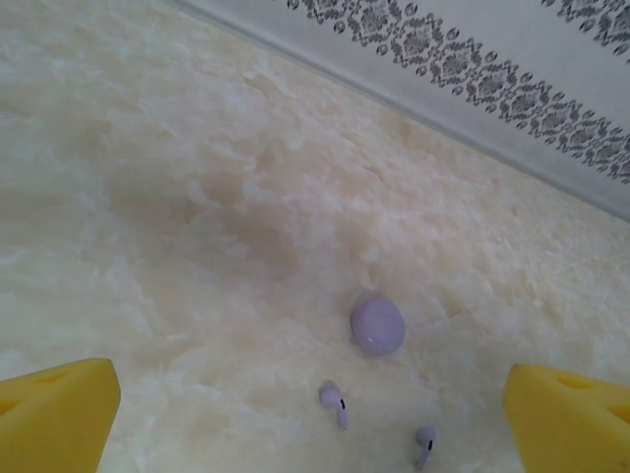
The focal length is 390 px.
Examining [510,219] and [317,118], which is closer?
[317,118]

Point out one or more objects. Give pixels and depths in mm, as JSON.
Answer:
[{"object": "shut lilac case", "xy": [378, 325], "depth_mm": 330}]

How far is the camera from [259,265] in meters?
0.328

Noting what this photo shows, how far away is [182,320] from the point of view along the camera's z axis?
0.928ft

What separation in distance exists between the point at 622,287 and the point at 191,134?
2.072ft

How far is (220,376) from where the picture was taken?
278 mm

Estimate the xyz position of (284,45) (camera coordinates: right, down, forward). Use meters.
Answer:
(-0.029, -0.239, 0.476)

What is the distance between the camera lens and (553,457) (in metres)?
0.072

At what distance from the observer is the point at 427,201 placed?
1.493 feet

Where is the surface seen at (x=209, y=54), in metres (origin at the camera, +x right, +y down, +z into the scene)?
(-0.104, -0.194, 0.404)

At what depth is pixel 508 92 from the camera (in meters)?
0.506

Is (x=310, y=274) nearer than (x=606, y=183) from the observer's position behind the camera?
Yes

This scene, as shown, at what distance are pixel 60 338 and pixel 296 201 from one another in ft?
0.719

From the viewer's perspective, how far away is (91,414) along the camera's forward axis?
8.3 cm

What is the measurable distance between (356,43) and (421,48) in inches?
3.11

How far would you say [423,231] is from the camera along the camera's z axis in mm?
432

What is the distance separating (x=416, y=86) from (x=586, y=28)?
18.9cm

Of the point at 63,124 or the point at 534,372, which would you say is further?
the point at 63,124
